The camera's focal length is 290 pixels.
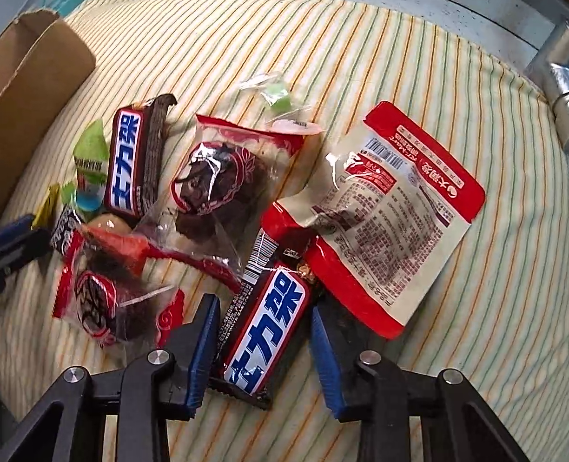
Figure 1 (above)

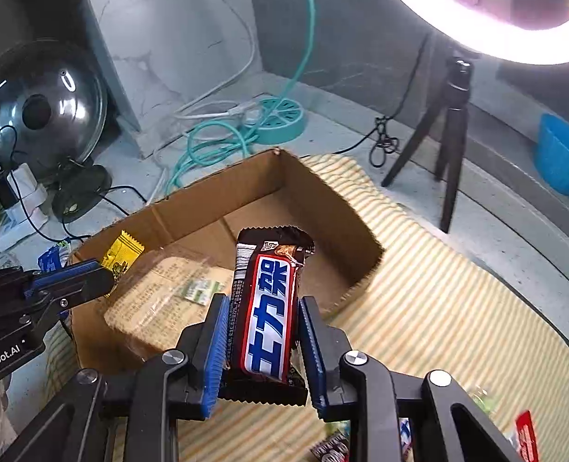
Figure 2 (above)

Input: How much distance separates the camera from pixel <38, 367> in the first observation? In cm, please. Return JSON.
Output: {"value_cm": 12.8}
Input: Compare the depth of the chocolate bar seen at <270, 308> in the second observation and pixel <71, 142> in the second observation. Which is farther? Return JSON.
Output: {"value": "pixel <71, 142> in the second observation"}
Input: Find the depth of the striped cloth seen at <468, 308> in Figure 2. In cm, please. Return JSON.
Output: {"value_cm": 23.9}
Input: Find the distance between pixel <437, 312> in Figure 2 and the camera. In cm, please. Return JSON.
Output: {"value_cm": 24.2}
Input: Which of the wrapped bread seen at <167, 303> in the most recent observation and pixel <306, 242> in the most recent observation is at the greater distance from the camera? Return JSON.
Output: {"value": "wrapped bread seen at <167, 303> in the most recent observation"}
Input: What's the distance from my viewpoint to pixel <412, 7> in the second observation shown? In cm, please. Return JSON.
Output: {"value_cm": 18.4}
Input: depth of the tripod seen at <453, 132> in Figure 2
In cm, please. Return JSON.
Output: {"value_cm": 25.7}
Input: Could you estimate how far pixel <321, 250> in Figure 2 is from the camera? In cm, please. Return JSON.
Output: {"value_cm": 28.6}
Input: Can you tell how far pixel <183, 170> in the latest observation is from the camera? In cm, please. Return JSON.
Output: {"value_cm": 42.9}
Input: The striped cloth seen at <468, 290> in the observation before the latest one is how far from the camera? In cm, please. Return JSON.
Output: {"value_cm": 11.9}
